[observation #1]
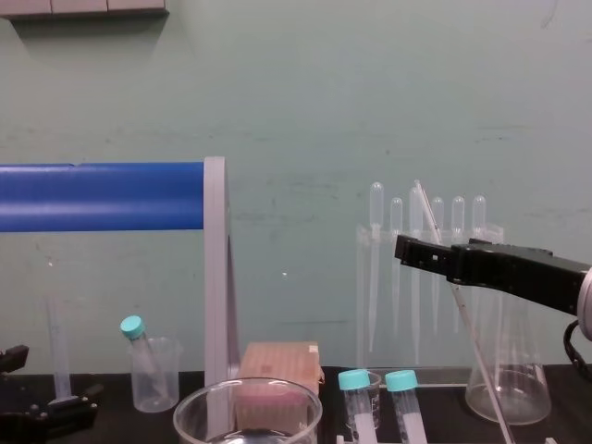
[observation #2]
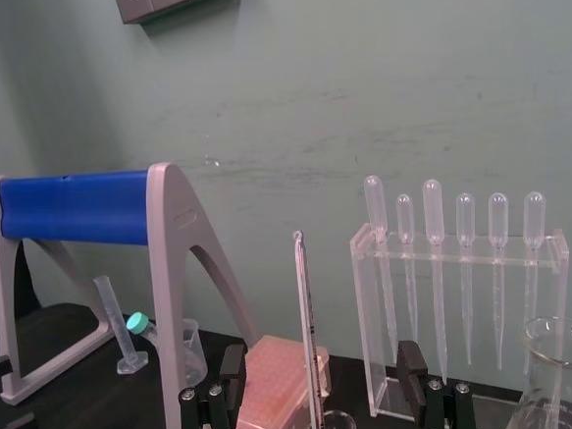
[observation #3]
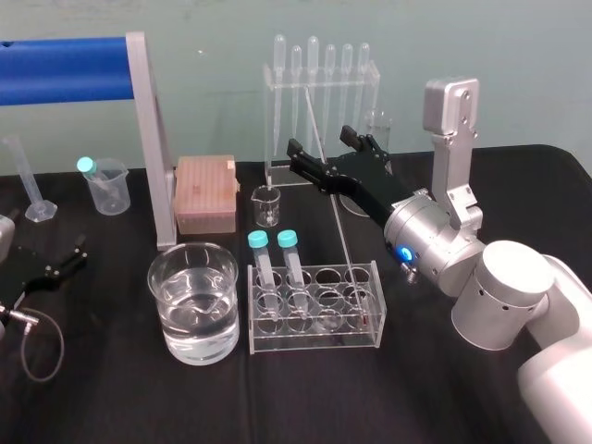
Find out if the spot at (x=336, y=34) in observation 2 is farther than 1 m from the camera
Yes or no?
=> No
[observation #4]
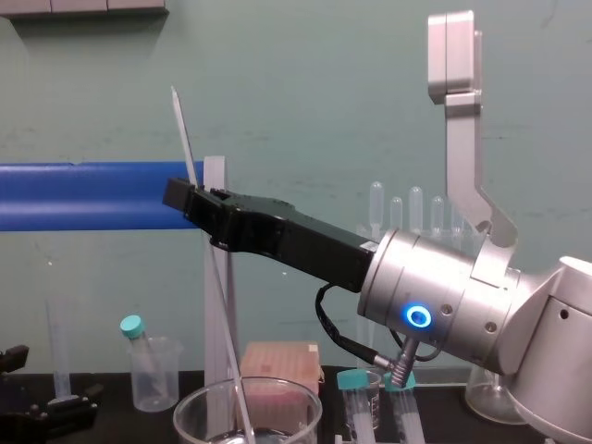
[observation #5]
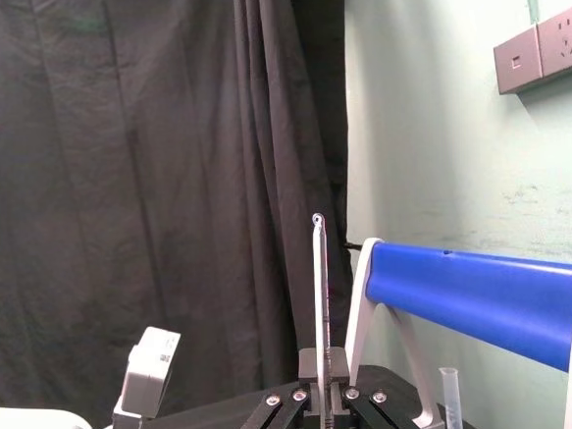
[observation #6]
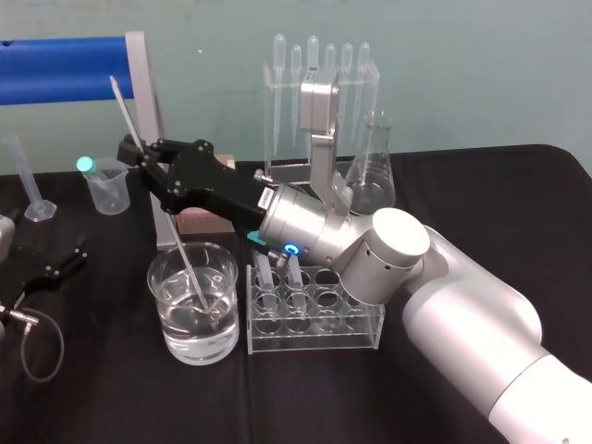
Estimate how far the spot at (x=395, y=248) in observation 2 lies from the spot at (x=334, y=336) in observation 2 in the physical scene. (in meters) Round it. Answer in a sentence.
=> The actual distance between the spot at (x=334, y=336) in observation 2 and the spot at (x=395, y=248) in observation 2 is close to 0.53 m.
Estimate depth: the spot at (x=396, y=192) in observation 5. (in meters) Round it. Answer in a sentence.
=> Judging by eye, the spot at (x=396, y=192) in observation 5 is 1.09 m from the camera.
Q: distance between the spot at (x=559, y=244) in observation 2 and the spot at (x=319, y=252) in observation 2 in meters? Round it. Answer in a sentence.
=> The straight-line distance between the spot at (x=559, y=244) in observation 2 and the spot at (x=319, y=252) in observation 2 is 0.51 m.
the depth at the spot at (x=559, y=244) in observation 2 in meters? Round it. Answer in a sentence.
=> The range from the camera to the spot at (x=559, y=244) in observation 2 is 0.27 m.
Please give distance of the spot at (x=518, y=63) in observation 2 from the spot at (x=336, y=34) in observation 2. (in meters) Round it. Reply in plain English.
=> Straight-line distance, the spot at (x=518, y=63) in observation 2 to the spot at (x=336, y=34) in observation 2: 0.26 m.
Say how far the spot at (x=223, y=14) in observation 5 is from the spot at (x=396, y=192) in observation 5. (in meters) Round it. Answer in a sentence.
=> The direct distance between the spot at (x=223, y=14) in observation 5 and the spot at (x=396, y=192) in observation 5 works out to 0.73 m.
